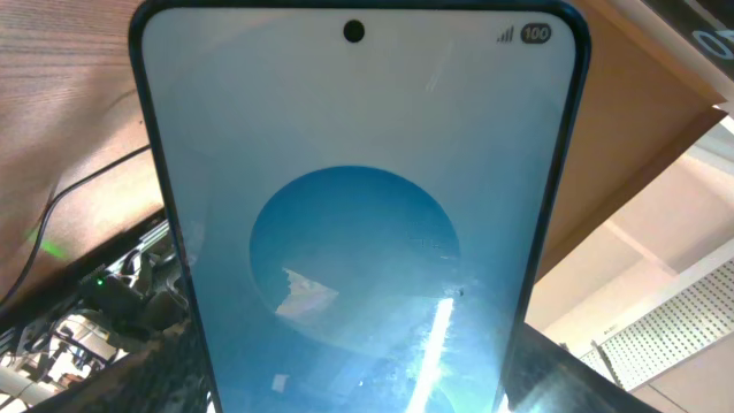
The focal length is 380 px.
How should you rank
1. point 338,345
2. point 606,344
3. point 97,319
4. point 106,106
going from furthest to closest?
point 606,344 → point 97,319 → point 106,106 → point 338,345

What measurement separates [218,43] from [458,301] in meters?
0.067

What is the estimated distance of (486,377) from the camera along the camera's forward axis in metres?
0.090

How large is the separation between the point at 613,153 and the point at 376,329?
0.904m

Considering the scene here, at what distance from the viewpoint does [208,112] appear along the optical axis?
6.5 cm

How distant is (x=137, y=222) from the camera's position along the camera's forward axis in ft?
1.956

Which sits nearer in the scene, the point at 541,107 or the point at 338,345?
the point at 541,107

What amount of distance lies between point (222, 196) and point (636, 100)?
2.981 ft

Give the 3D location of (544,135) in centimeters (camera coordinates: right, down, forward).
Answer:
(3.1, -1.3, 6.5)

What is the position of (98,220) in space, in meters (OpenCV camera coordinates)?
(-0.344, 0.018, 0.475)

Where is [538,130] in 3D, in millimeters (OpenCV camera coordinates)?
(30, -13, 65)

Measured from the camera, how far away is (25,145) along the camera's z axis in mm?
294

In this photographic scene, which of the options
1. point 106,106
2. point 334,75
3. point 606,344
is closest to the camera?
point 334,75

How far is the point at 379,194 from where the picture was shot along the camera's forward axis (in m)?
0.071

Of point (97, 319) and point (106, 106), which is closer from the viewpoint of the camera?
point (106, 106)

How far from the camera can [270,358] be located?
0.086 m

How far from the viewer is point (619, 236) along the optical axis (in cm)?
231.7

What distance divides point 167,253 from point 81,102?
370 mm

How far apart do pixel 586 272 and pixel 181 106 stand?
2.958 meters

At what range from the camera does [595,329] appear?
2.376m

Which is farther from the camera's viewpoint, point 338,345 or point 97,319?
point 97,319

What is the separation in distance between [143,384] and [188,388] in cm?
1.8

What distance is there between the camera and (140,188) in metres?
0.523
